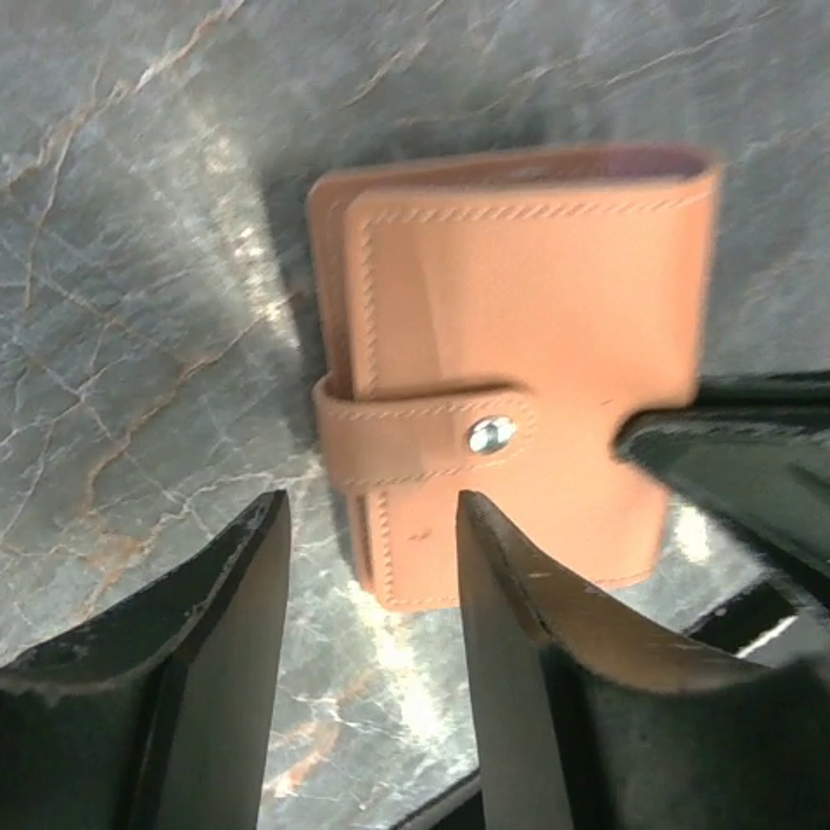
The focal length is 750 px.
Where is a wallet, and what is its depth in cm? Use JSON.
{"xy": [509, 263], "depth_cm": 13.6}
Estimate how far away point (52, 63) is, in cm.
12.0
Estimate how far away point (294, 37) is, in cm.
13.6
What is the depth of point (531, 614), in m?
0.086
